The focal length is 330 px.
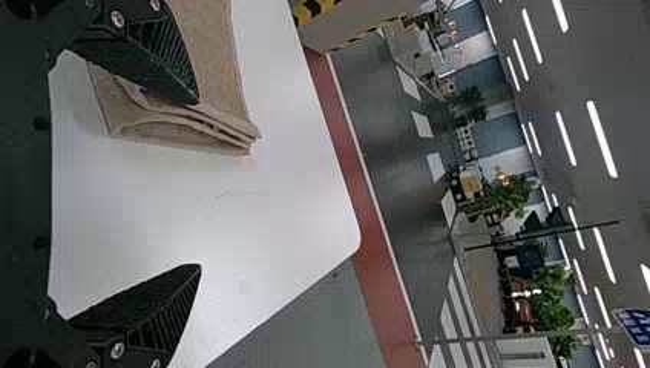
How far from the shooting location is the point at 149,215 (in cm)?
27.7

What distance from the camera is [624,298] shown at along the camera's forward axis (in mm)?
6708

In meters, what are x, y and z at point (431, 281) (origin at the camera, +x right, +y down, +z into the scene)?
(1.297, 1.263, 4.243)

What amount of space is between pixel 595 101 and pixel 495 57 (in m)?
8.244

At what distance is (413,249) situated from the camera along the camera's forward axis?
155.18 inches

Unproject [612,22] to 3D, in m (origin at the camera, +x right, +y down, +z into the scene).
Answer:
(3.255, -1.849, 3.812)

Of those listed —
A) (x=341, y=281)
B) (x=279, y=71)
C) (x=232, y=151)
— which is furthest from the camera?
(x=341, y=281)

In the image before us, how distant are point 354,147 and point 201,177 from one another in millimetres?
2922

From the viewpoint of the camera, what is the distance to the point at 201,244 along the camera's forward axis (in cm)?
31.2

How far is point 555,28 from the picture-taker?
5.737 meters

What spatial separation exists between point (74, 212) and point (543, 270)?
45.931 feet

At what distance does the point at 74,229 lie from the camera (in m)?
0.227

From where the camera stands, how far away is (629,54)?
145.16 inches

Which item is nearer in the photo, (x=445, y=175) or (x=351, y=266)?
(x=351, y=266)

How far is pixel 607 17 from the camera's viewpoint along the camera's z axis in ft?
12.740

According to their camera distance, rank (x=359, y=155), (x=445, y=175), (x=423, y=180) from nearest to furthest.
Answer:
1. (x=359, y=155)
2. (x=423, y=180)
3. (x=445, y=175)

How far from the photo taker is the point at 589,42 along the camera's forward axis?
458.5 centimetres

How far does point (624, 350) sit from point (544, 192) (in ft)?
17.961

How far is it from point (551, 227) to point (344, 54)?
4.729 metres

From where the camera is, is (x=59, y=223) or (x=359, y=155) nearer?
(x=59, y=223)

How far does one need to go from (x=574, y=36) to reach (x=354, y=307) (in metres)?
5.453

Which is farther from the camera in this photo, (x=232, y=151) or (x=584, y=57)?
(x=584, y=57)

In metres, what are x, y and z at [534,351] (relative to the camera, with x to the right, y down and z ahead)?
(3.765, 3.123, 6.078)
